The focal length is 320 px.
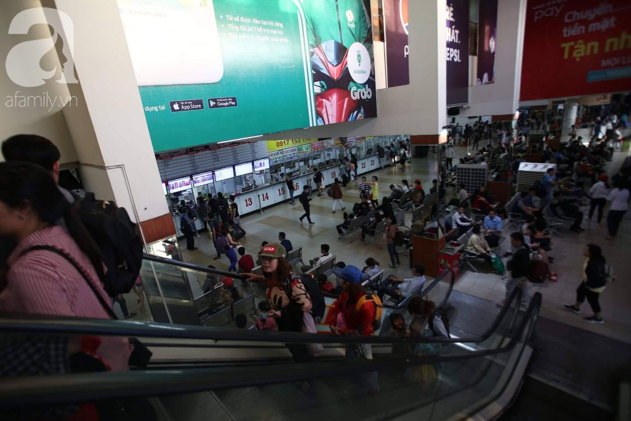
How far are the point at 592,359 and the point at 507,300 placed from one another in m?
1.41

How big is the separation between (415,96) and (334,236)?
5.15 meters

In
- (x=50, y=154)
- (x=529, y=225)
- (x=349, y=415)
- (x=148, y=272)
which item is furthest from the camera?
(x=529, y=225)

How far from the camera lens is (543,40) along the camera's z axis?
12.8ft

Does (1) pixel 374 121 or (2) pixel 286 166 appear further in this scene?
(2) pixel 286 166

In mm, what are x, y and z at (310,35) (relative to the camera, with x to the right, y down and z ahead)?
(-98, -3464, 6262)

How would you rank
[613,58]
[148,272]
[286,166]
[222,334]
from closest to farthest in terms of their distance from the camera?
[222,334] → [613,58] → [148,272] → [286,166]

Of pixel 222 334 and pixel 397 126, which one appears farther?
pixel 397 126

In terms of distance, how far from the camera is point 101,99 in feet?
11.2

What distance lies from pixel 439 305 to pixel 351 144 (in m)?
14.9

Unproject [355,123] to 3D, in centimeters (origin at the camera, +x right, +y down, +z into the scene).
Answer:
(104, -226, 823)

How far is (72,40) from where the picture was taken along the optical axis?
10.4 feet

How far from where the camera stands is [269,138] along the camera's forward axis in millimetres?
9523

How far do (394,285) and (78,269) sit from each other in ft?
18.9

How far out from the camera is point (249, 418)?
1863 millimetres

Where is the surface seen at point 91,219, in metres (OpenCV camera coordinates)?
(-1.08, 0.04, 1.51)

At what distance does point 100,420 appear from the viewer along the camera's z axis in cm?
96

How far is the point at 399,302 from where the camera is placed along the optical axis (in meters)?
5.60

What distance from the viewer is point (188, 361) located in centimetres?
200

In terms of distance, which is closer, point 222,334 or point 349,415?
point 222,334

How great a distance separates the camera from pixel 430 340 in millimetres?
2682

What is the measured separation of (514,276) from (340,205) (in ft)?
26.4

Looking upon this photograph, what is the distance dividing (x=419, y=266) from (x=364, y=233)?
153 inches
